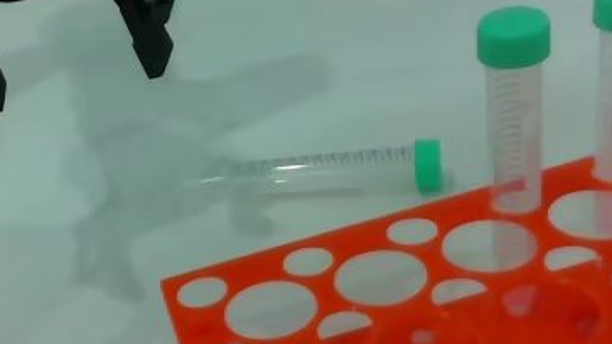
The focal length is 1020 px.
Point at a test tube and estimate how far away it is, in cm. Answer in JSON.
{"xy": [513, 32], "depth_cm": 29.7}
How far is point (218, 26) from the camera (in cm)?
65.7
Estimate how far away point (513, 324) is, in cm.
30.1
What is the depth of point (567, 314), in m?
0.306
